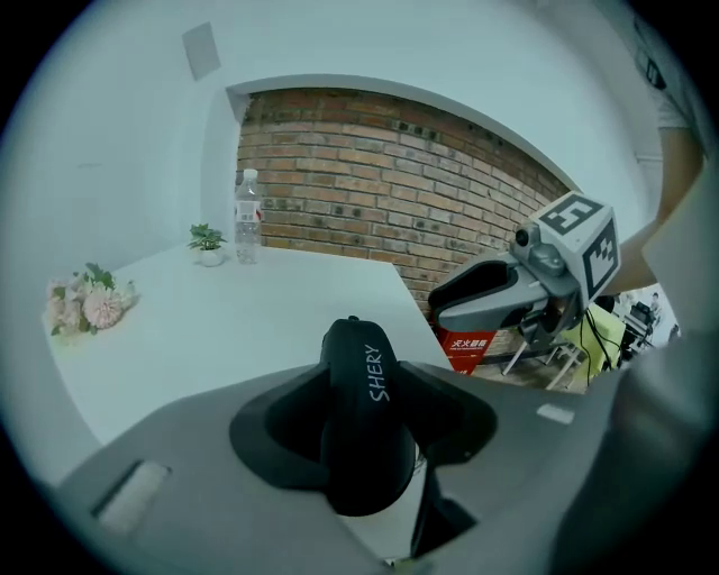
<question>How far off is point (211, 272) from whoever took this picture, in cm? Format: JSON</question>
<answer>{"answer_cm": 31}</answer>
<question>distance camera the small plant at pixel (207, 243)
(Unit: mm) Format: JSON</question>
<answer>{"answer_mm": 311}</answer>
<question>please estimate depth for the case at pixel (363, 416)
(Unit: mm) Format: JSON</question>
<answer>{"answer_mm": 83}</answer>
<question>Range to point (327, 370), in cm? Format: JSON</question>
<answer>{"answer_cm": 9}</answer>
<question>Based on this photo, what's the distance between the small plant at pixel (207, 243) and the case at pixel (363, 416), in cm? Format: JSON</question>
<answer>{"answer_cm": 46}</answer>
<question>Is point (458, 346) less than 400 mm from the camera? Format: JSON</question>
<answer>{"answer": false}</answer>
